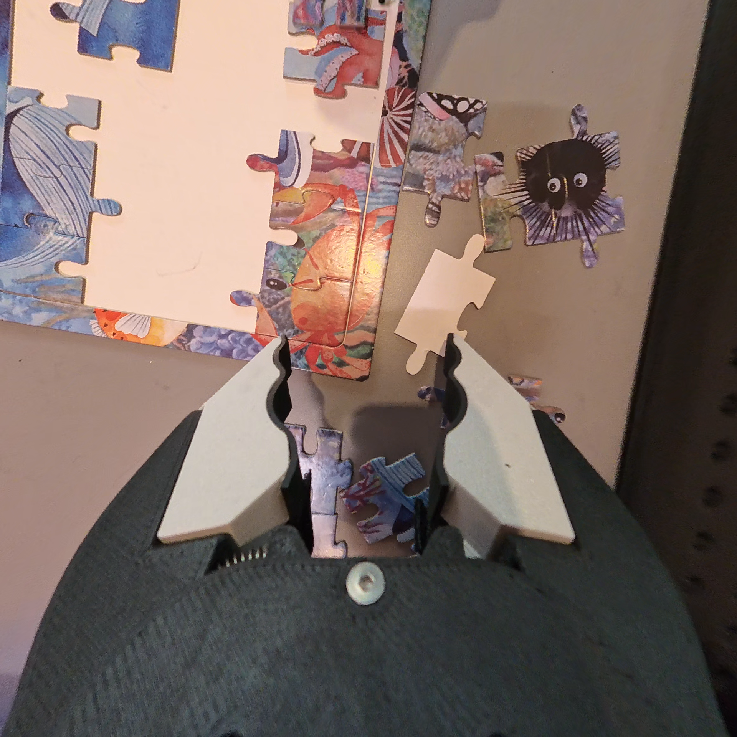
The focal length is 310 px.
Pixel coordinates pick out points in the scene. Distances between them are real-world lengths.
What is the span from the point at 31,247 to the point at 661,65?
326mm

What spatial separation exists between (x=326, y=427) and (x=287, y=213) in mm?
112

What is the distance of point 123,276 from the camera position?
16.3 centimetres

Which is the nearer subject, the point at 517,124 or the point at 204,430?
the point at 204,430

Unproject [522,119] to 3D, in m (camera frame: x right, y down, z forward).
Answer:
(0.075, -0.121, 0.151)

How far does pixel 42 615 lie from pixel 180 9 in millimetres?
333

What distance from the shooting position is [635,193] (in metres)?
0.15

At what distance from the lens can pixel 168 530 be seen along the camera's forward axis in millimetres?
60

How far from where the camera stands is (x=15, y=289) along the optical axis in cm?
16.4

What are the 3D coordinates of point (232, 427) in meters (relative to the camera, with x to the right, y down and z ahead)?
(-0.037, 0.016, 0.084)

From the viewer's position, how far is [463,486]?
6.8 centimetres

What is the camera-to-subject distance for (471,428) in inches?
3.28

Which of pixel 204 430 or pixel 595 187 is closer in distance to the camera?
pixel 204 430

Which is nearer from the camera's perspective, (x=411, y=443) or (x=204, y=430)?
(x=204, y=430)

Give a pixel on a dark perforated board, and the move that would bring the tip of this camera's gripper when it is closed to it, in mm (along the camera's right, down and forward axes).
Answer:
(698, 319), offset (149, -7, -12)

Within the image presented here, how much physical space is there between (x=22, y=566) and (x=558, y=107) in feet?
1.24

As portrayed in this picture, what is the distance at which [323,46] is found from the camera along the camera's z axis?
5.91 inches

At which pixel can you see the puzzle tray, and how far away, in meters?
(179, 179), 0.158 meters

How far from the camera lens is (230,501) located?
65mm
